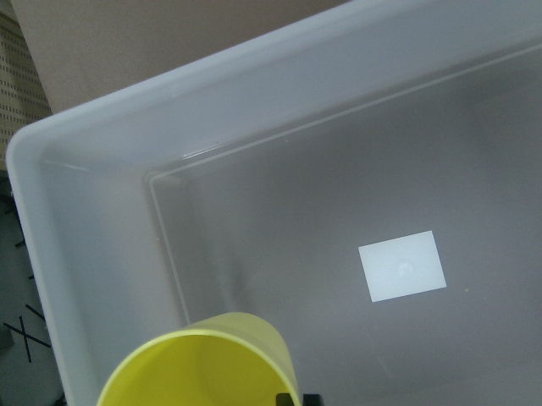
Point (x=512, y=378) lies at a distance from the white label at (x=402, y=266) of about 8.8 centimetres.
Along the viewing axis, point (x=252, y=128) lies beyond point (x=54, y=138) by 7.3 centimetres.
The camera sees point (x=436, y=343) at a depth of 23.3 centimetres.
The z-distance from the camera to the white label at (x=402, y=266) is 23.8 centimetres.
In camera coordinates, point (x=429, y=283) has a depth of 23.5 centimetres.
